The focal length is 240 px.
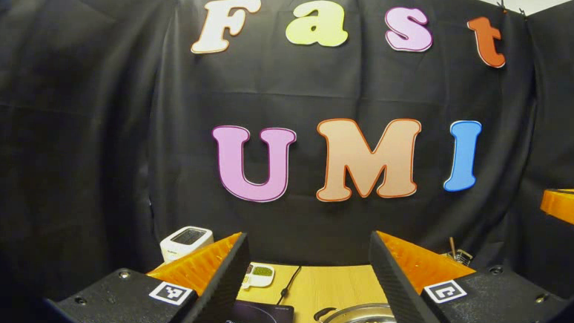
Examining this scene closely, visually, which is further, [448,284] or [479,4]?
[479,4]

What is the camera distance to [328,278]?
73.1 centimetres

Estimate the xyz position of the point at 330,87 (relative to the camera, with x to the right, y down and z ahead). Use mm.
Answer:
(143, -276, 743)

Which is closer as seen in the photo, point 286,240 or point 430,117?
point 430,117

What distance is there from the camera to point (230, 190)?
82.7 cm

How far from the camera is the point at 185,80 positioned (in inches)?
33.53

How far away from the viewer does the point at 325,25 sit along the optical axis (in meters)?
0.751

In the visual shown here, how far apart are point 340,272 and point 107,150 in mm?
972

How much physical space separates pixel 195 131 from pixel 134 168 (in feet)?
1.057

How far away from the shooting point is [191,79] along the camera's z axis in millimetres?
845

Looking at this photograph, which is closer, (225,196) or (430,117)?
(430,117)

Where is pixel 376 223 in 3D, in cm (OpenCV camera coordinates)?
(30.6, 25.9, 77.1)

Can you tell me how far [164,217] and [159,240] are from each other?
13.4cm

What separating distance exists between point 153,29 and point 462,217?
1.624 metres

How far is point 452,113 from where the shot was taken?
0.677 meters

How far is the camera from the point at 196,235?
2.410 feet

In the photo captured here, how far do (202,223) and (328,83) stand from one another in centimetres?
75.0

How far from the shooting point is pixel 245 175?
814 millimetres

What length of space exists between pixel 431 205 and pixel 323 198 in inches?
15.94

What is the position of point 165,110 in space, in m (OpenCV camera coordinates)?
(-0.507, -0.220, 0.869)

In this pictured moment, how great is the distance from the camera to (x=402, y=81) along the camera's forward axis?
701 millimetres
